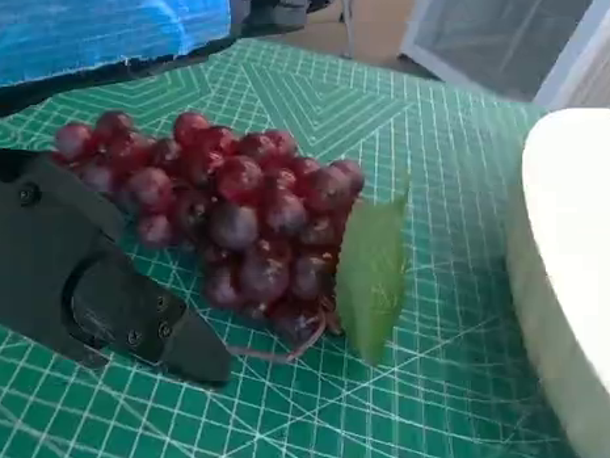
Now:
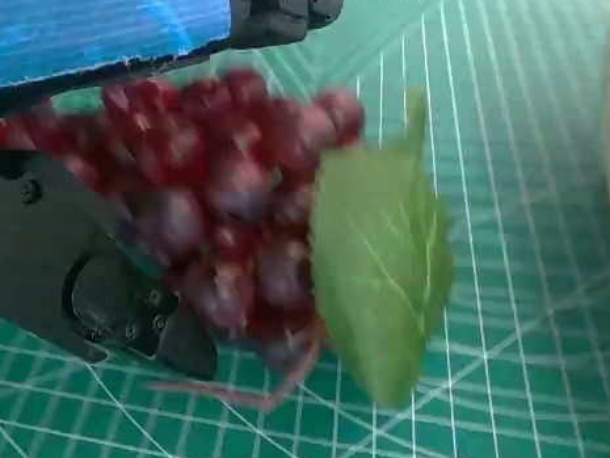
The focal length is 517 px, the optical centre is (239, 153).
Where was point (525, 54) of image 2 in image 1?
[460, 159]
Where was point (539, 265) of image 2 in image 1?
[457, 304]
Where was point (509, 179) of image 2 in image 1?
[442, 244]
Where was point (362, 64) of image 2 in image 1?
[345, 141]
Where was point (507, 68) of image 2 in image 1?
[447, 167]
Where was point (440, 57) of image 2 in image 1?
[401, 147]
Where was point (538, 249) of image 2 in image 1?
[457, 294]
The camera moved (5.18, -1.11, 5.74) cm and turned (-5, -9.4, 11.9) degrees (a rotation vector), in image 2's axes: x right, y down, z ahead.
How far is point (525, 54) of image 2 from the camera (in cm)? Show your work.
In image 1: (460, 159)
Lens distortion: small
With the camera's turn undone = (460, 159) rotated by (5, 9.4, -11.9) degrees = (561, 53)
Parallax in x = 561 - 525 = 36 px
Pixels from centre = 561 - 239 = 322 px
Depth = (focal length * move right - pixels from centre * move ahead) / parallax = (517 * 5.18 - 322 * 5.74) / 36 = (2678.06 - 1848.28) / 36 = 829.78 / 36 = 23.0 cm
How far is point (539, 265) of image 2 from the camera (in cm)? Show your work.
In image 1: (457, 304)
Lens distortion: small
With the camera's turn undone = (457, 304) rotated by (5, 9.4, -11.9) degrees = (584, 208)
Parallax in y = 208 - 265 = -57 px
Pixels from centre = 208 - 153 = 55 px
Depth = (focal length * move down - pixels from centre * move ahead) / parallax = (517 * (-1.11) - 55 * 5.74) / (-57) = (-573.87 - 315.7) / (-57) = -889.57 / (-57) = 15.6 cm
